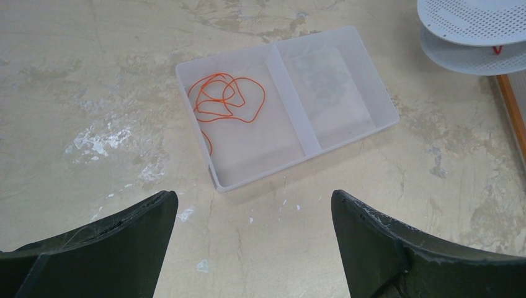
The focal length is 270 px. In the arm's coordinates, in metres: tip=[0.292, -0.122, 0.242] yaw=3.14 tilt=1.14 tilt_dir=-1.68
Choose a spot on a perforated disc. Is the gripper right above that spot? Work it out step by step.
Perforated disc: pixel (477, 23)
Spot straight below the gripper: (221, 218)
Error right in the picture ≈ 0.303 m
Error up in the picture ≈ 0.239 m
Picture right, in the arm's axes = (cos(yaw), sin(yaw)) = (cos(3.14), sin(3.14)) = (-1.000, 0.002)
Picture up, in the arm's axes = (-sin(yaw), cos(yaw)) = (-0.002, -1.000)
Move = error right × picture right + error up × picture up = 0.303 × (-1.000, 0.002) + 0.239 × (-0.002, -1.000) = (-0.303, -0.238) m
Target = tip + move = (0.292, -0.122) + (-0.303, -0.238) = (-0.011, -0.360) m
Distance to move = √((-0.303)² + (-0.238)²) = 0.385 m
Lined up (within 0.02 m)? 0.385 ≥ 0.02, so no
